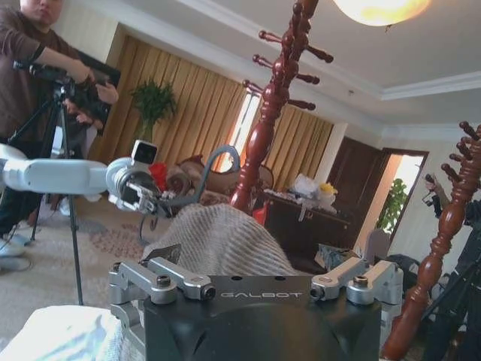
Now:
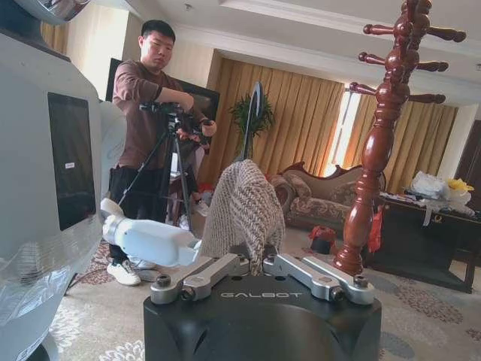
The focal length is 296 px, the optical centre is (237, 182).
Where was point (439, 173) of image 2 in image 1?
[315, 177]
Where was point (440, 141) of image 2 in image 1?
[318, 150]
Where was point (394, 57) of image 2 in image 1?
[279, 63]
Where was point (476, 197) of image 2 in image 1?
[339, 199]
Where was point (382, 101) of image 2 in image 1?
[267, 100]
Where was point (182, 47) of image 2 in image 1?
[80, 10]
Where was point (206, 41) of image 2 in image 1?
[110, 12]
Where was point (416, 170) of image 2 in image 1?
[298, 173]
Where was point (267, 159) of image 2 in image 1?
[167, 147]
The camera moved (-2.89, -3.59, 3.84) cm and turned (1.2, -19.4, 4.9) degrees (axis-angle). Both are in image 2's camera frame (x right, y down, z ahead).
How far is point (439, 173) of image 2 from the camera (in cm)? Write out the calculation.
Same point in image 1: (315, 177)
Lens distortion: small
Corrected for the turn = (315, 177) rotated by (-1.2, 19.4, -4.9) degrees = (437, 170)
Shift in y = 170 - 173 = -3 px, too small to triangulate
Depth by eye ~ 461.1 cm
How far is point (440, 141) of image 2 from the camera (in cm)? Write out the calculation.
Same point in image 1: (318, 150)
Lens distortion: small
Corrected for the turn = (318, 150) rotated by (-1.2, 19.4, -4.9) degrees = (438, 139)
Shift in x = 438 - 440 = -2 px, too small to triangulate
Depth by eye ~ 466.6 cm
